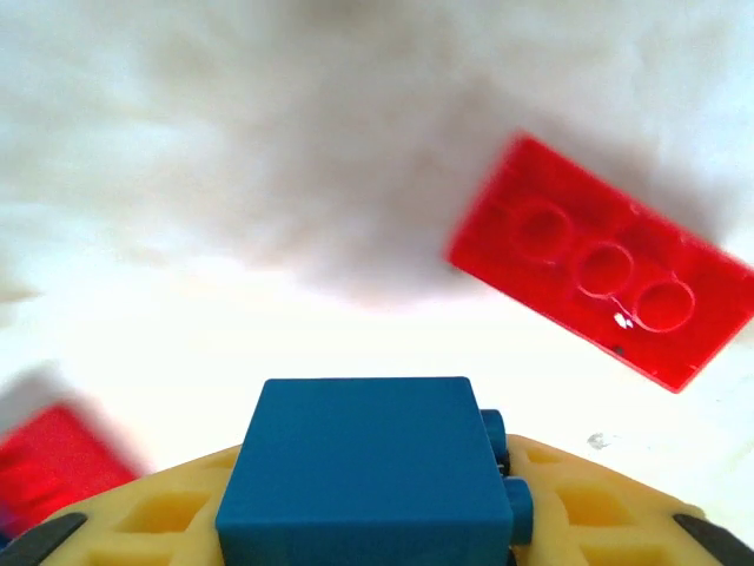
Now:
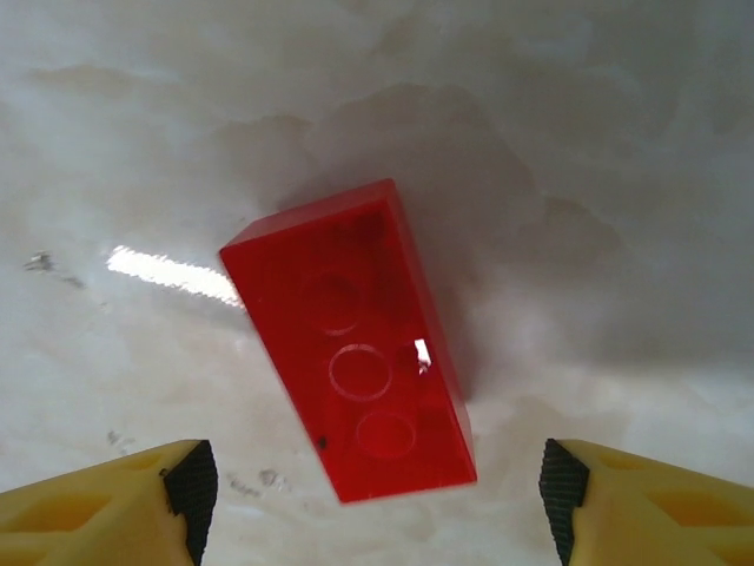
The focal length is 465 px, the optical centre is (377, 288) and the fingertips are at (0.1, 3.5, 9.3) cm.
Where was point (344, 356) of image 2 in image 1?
[581, 267]
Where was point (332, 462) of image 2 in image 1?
[638, 360]
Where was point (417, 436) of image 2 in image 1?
[692, 290]
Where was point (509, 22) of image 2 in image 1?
out of view
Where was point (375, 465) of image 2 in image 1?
[676, 337]
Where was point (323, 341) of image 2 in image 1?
[557, 268]
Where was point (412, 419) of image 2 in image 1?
[676, 277]
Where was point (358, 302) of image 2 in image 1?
[563, 220]
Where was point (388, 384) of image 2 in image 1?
[632, 263]
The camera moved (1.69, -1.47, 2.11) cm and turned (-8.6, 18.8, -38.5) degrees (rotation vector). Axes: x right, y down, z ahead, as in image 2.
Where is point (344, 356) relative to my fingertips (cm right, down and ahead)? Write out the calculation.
Match in image 1: (581, 267)
Lens distortion: small
With the camera's turn undone = (581, 267) rotated by (8.6, -18.8, 38.5) degrees = (420, 280)
Shift in x = 420 − 344 = 76 px
Pixels from centre = 420 − 377 = 43 px
Depth = (focal length × move right − pixels from centre × move ahead) ÷ shift = (465 × 1.69 − 43 × 2.11) ÷ 76 = (785.85 − 90.73) ÷ 76 = 695.12 ÷ 76 = 9.1 cm
Right of the camera = (x − centre x) × depth ÷ focal length = (344 − 377) × 9.1 ÷ 465 = -0.6 cm
Down from the camera = (y − centre y) × depth ÷ focal length = (356 − 288) × 9.1 ÷ 465 = 1.3 cm
From the fingertips = (right, down, depth) − fingertips = (-0.6, 1.3, 9.1) − (0.1, 3.5, 9.3) = (-0.7, -2.2, -0.2) cm
Between the fingers? no
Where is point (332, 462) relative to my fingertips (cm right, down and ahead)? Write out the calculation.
Match in image 1: (638, 360)
Lens distortion: small
With the camera's turn undone = (638, 360) rotated by (8.6, -18.8, 38.5) degrees = (403, 373)
Shift in y = 373 − 462 = -89 px
Pixels from centre = 373 − 288 = 85 px
Depth = (focal length × move down − pixels from centre × move ahead) ÷ shift = (465 × (-1.47) − 85 × 2.11) ÷ (-89) = (-683.55 − 179.35) ÷ (-89) = -862.9 ÷ (-89) = 9.7 cm
Right of the camera = (x − centre x) × depth ÷ focal length = (332 − 377) × 9.7 ÷ 465 = -0.9 cm
Down from the camera = (y − centre y) × depth ÷ focal length = (462 − 288) × 9.7 ÷ 465 = 3.6 cm
From the fingertips = (right, down, depth) − fingertips = (-0.9, 3.6, 9.7) − (0.1, 3.5, 9.3) = (-1.0, 0.1, 0.4) cm
Between the fingers? yes
